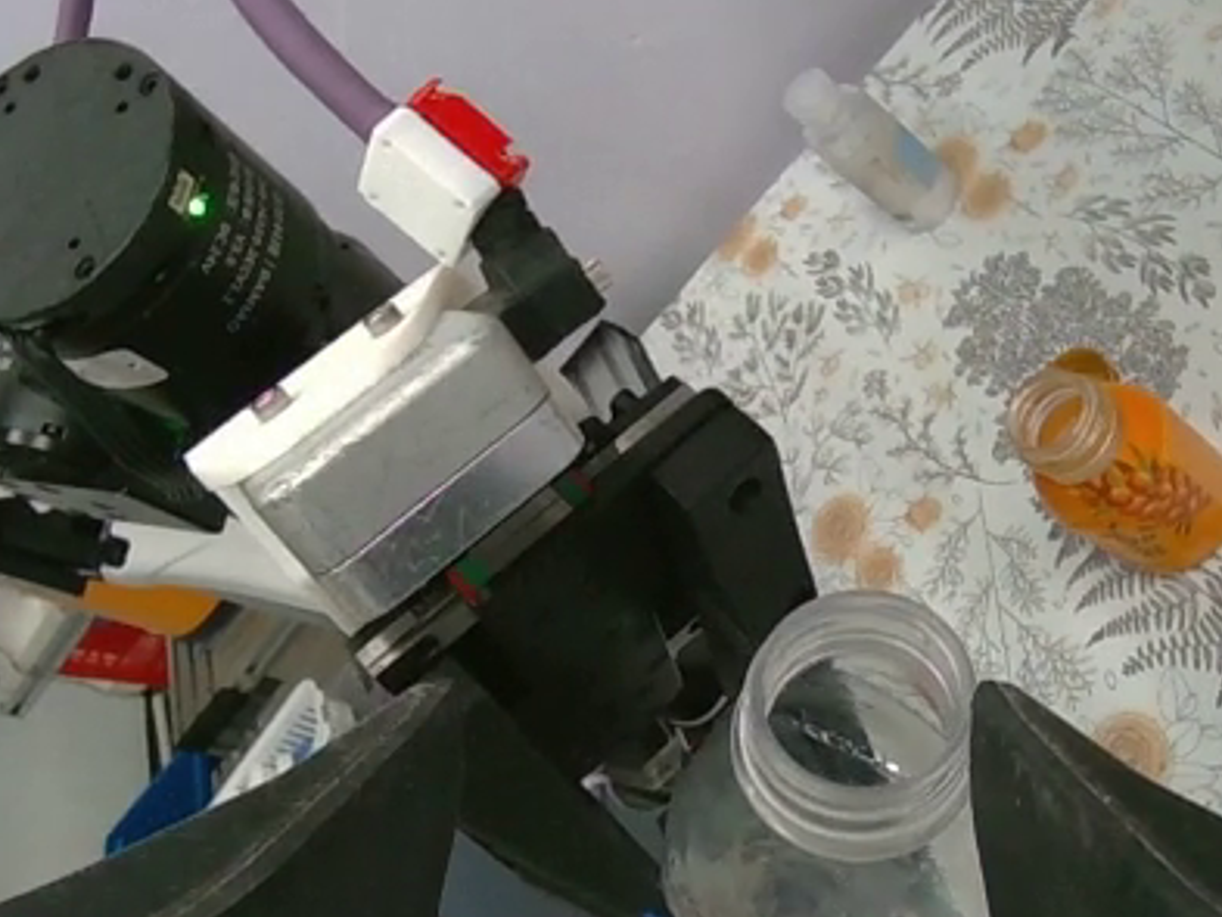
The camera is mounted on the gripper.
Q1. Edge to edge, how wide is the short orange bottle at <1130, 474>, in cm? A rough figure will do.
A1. 6cm

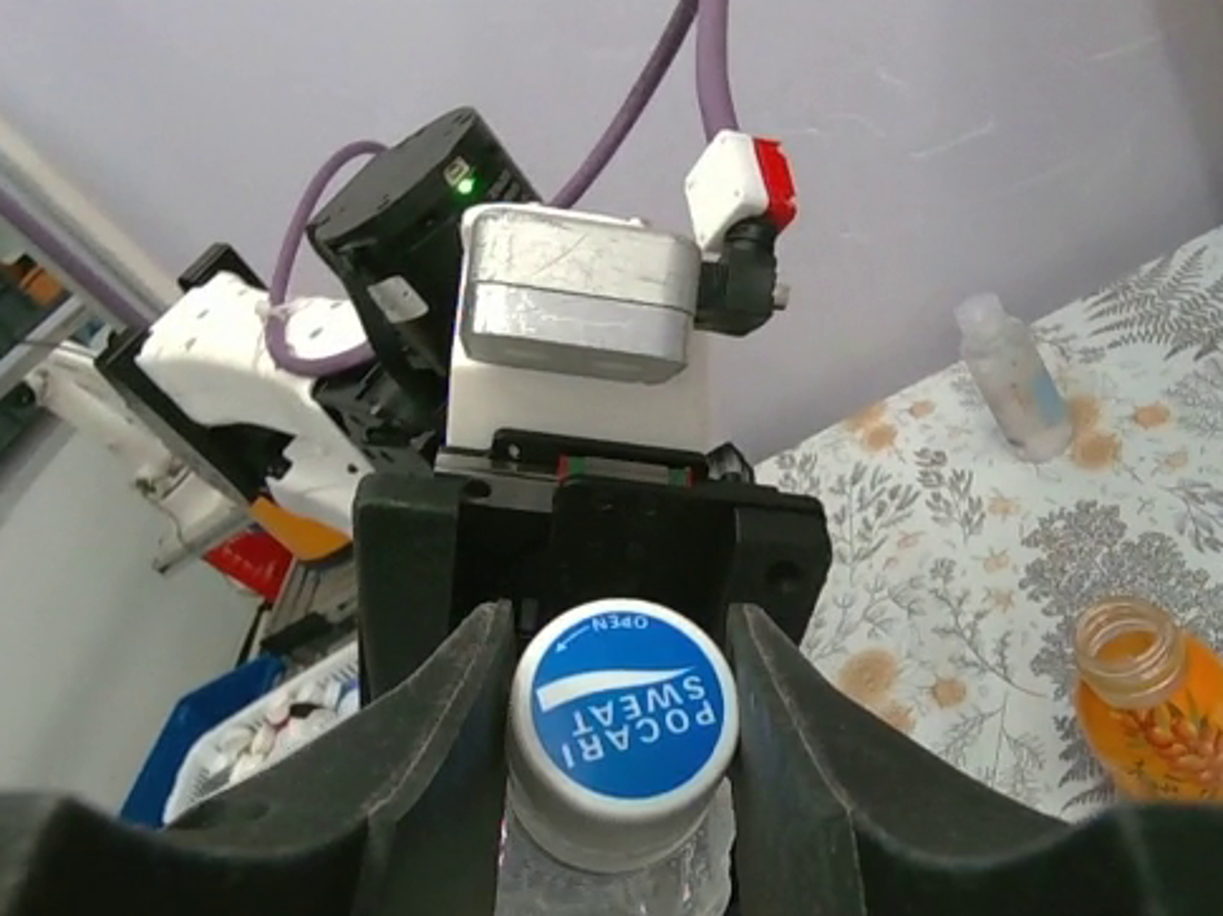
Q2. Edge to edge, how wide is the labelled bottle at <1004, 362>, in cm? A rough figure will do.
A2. 4cm

